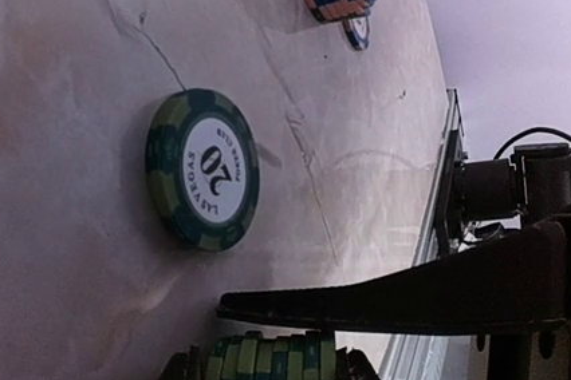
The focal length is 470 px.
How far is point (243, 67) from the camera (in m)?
0.145
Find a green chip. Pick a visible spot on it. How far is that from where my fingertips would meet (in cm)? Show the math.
Where the fingertips would meet: at (264, 372), depth ≈ 9.4 cm
Green chip: at (201, 170), depth ≈ 11.0 cm
Ahead = object depth − fingertip depth = 11.0 − 9.4 = 1.6 cm
Right of the fingertips ≈ -1.5 cm
Down from the fingertips ≈ -4.3 cm
Straight-line distance = √(ahead² + right² + down²) = √(1.6² + (-1.5)² + (-4.3)²) = 4.8 cm
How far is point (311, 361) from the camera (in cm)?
8.6
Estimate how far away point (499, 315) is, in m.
0.080
